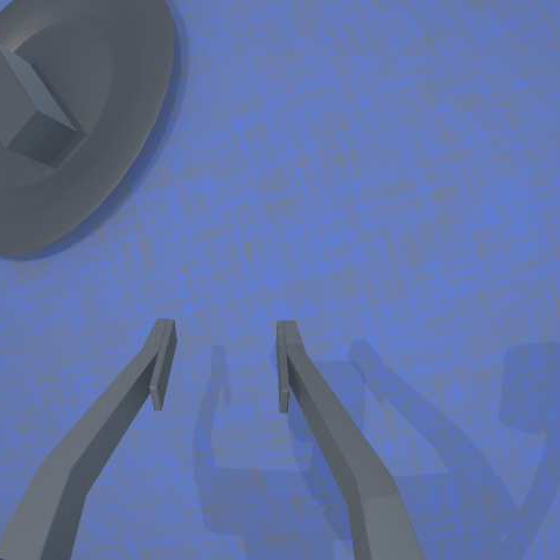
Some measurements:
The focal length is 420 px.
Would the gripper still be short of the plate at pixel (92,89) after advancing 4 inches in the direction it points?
yes

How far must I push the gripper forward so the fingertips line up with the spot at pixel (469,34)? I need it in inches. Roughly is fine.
5

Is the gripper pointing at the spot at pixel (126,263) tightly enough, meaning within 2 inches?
no

